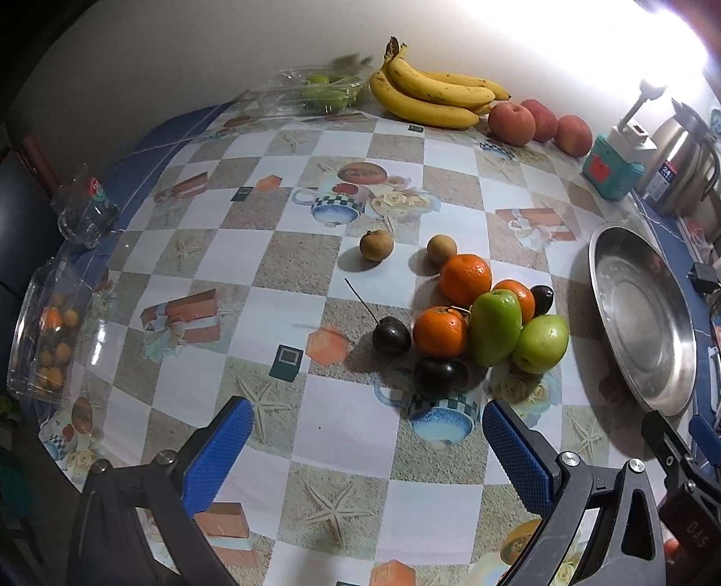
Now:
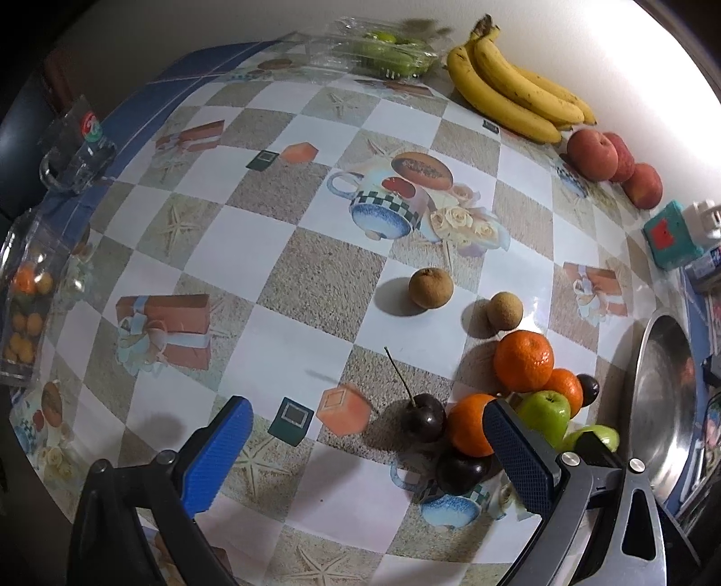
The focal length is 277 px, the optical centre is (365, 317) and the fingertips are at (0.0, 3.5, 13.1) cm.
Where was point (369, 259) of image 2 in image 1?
[330, 240]
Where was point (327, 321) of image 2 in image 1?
[304, 285]
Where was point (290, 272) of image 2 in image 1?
[274, 260]
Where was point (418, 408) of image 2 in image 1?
[382, 324]
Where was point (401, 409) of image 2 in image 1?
[372, 335]
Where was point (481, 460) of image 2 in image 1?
[450, 361]
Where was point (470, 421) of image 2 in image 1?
[427, 322]
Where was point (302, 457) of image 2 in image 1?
[298, 390]
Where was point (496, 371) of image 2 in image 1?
[444, 291]
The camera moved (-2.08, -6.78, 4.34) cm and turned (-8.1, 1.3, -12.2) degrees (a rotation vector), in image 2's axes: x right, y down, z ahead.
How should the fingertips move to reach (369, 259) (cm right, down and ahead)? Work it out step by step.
Match in image 1: (330, 240)
Lens distortion: small
With the camera's turn undone = (330, 240) rotated by (8.1, -1.3, 12.2) degrees = (344, 189)
Disparity in y = 189 - 259 = -70 px
Pixels from centre = 189 - 317 = -128 px
Depth = (focal length × move down - pixels from centre × move ahead) / disparity = (277 × (-6.78) - (-128) × 4.34) / (-70) = (-1878.06 - (-555.52)) / (-70) = -1322.54 / (-70) = 18.9 cm
Right of the camera = (x - centre x) × depth / focal length = (369 - 365) × 18.9 / 277 = 0.3 cm
Down from the camera = (y - centre y) × depth / focal length = (259 - 317) × 18.9 / 277 = -4.0 cm
From the fingertips = (right, down, depth) - fingertips = (0.3, -4.0, 18.9) - (0.0, 3.5, 13.1) = (0.3, -7.5, 5.8) cm
If I closed now, would that point be between the fingertips? no
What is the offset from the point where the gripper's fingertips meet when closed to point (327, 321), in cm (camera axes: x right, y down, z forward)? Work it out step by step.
Match in image 1: (304, 285)
Lens distortion: small
With the camera's turn undone = (304, 285) rotated by (8.1, -1.3, 12.2) degrees = (308, 231)
Disparity in y = 231 - 321 = -90 px
Pixels from centre = 231 - 317 = -86 px
Depth = (focal length × move down - pixels from centre × move ahead) / disparity = (277 × (-6.78) - (-86) × 4.34) / (-90) = (-1878.06 - (-373.24)) / (-90) = -1504.82 / (-90) = 16.7 cm
Right of the camera = (x - centre x) × depth / focal length = (327 - 365) × 16.7 / 277 = -2.3 cm
Down from the camera = (y - centre y) × depth / focal length = (321 - 317) × 16.7 / 277 = 0.2 cm
From the fingertips = (right, down, depth) - fingertips = (-2.3, 0.2, 16.7) - (0.0, 3.5, 13.1) = (-2.3, -3.3, 3.6) cm
If I closed now, would that point be between the fingertips? no
